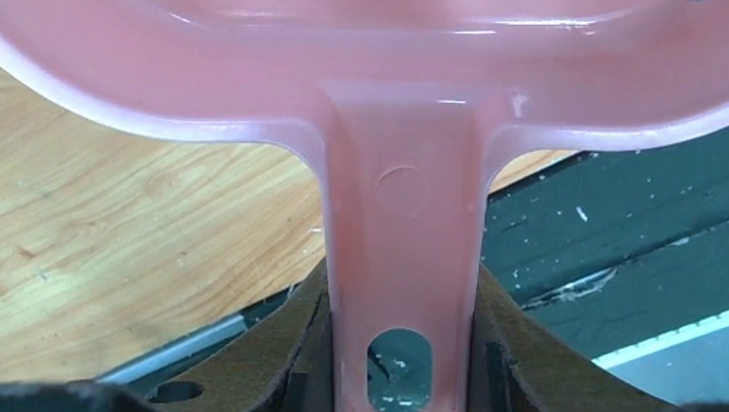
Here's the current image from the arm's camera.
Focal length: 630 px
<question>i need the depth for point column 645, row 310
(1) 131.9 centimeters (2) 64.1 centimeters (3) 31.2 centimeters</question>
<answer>3</answer>
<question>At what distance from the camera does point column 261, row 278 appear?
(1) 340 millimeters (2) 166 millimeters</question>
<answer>1</answer>
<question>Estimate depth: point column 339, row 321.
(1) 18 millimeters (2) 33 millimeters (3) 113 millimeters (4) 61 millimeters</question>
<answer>3</answer>
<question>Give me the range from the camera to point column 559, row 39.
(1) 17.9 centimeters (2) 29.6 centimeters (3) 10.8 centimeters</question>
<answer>3</answer>
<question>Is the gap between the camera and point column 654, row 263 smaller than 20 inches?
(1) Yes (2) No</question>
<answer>1</answer>
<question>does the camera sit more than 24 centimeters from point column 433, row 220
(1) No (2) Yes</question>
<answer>1</answer>
